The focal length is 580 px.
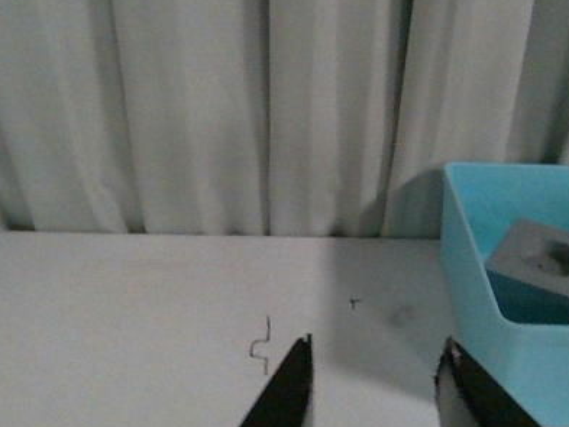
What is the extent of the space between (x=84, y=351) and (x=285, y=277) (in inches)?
7.64

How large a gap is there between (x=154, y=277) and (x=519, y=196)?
0.37 metres

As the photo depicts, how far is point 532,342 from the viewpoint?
1.173ft

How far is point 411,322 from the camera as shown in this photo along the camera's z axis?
51.0cm

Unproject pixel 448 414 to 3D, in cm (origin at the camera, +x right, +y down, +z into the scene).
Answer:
(2.6, 3.2, 8.9)

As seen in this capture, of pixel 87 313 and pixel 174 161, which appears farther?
pixel 174 161

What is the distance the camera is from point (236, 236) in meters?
0.63

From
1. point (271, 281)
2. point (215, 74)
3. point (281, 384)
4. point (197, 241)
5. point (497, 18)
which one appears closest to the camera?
point (281, 384)

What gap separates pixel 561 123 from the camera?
555mm

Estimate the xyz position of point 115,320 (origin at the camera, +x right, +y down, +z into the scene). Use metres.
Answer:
(-0.150, 0.095, 0.519)

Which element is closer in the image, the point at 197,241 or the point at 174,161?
the point at 174,161

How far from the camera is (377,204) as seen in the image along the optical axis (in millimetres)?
606

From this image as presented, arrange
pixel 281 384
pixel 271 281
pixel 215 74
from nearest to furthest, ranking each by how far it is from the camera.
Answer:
pixel 281 384 → pixel 215 74 → pixel 271 281

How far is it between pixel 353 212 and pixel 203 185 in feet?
0.52

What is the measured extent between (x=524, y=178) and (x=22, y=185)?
0.50m

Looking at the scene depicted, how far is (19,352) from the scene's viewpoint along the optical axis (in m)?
0.49

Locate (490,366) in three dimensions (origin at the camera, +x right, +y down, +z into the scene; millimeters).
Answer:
(143, 107, 394)

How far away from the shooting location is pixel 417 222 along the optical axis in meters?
0.61

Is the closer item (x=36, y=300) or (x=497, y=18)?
(x=497, y=18)

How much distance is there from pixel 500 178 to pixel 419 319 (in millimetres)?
164

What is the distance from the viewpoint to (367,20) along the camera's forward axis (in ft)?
1.62

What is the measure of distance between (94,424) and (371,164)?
33.7cm

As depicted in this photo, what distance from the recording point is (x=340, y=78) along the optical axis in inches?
20.54
